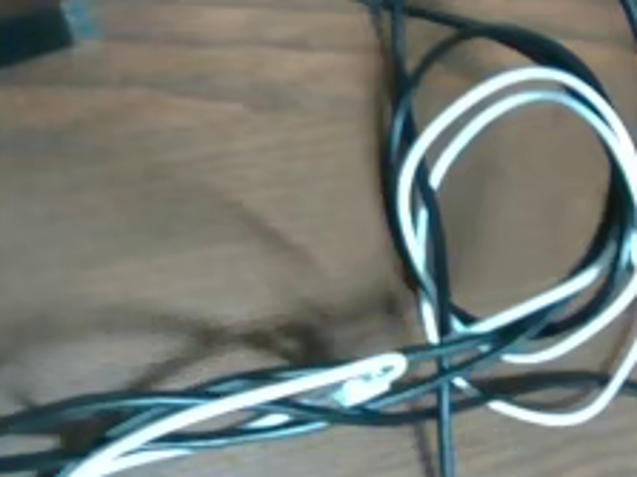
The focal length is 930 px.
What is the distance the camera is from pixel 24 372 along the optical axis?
27.2 centimetres

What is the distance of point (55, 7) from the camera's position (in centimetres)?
28.5

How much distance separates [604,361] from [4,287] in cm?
22.1

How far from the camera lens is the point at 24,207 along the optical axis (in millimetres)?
278

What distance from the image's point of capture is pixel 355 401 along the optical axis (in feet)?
1.002

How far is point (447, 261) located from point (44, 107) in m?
0.146

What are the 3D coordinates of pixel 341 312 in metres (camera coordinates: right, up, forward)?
(0.008, -0.025, 0.315)

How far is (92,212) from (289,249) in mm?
65

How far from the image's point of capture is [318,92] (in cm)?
32.3

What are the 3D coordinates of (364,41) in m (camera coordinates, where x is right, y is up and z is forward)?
(0.017, 0.072, 0.333)

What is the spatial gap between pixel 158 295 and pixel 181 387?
0.029 m

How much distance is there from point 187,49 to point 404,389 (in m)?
0.134

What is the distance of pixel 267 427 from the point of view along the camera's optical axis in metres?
0.295

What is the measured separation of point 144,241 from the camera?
29.1cm

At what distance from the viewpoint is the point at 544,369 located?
1.134 ft

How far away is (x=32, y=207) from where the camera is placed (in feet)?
0.914

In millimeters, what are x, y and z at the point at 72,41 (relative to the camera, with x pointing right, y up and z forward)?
(-76, 61, 286)
